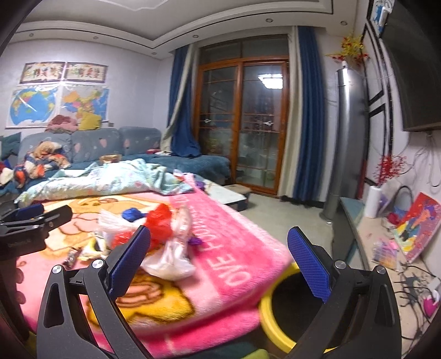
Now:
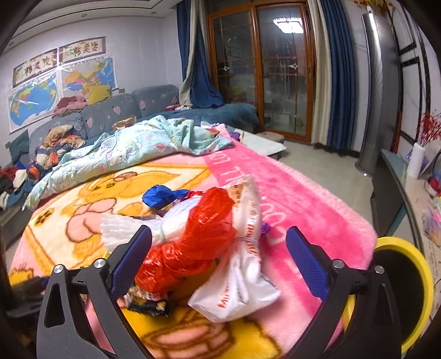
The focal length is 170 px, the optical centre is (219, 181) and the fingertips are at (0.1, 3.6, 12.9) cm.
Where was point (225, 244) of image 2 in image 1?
[165, 234]
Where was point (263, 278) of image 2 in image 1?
[185, 259]
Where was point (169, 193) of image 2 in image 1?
[139, 213]
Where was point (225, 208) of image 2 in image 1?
[166, 213]
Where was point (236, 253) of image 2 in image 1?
[171, 241]
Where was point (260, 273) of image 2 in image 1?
[183, 255]
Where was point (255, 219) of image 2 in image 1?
[186, 227]
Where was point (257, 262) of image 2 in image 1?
[181, 247]
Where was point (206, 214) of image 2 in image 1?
[156, 214]
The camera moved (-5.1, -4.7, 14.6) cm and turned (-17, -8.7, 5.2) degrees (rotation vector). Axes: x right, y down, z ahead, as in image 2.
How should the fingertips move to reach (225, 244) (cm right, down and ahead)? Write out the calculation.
Same point in image 1: (165, 234)
Lens distortion: small
Without the rotation = (165, 234) rotated by (17, 8.7, -5.2) degrees = (197, 184)
Parallax in y = 184 − 244 = -60 px
Pixels from centre = 184 − 181 = 3 px
Depth = (focal length × move down − pixels from centre × move ahead) / parallax = (170 × (-4.7) − 3 × 14.6) / (-60) = (-799 − 43.8) / (-60) = -842.8 / (-60) = 14.0 cm
Right of the camera ≈ 0.6 cm
Down from the camera ≈ 5.5 cm
From the fingertips = (right, down, depth) − fingertips = (0.6, 5.5, 14.0) − (0.1, 3.6, 12.9) = (0.5, 1.9, 1.1) cm
Between the fingers? no
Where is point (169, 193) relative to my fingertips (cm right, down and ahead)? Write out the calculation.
Same point in image 1: (139, 213)
Lens distortion: too large to triangulate
Estimated depth ≈ 28.5 cm
Right of the camera ≈ -8.6 cm
Down from the camera ≈ 2.1 cm
From the fingertips = (right, down, depth) − fingertips = (-8.6, 2.1, 28.5) − (0.1, 3.6, 12.9) = (-8.7, -1.5, 15.6) cm
Between the fingers? no
